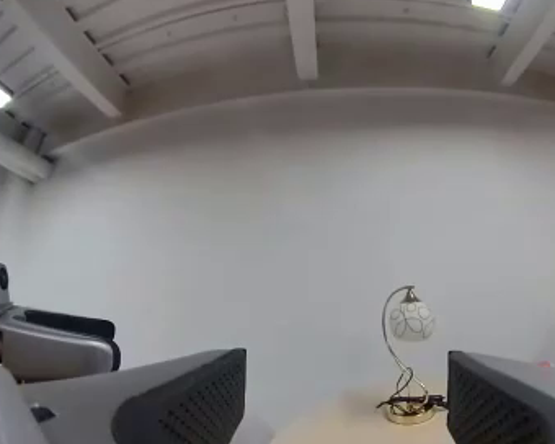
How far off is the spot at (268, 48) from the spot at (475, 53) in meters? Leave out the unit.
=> 1.80
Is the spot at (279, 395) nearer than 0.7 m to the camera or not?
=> No.
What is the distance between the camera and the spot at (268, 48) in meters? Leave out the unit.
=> 1.77
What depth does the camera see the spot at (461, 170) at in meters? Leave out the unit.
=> 1.41
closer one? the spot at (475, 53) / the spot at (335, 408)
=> spot at (335, 408)
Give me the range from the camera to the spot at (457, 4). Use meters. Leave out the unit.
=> 1.12
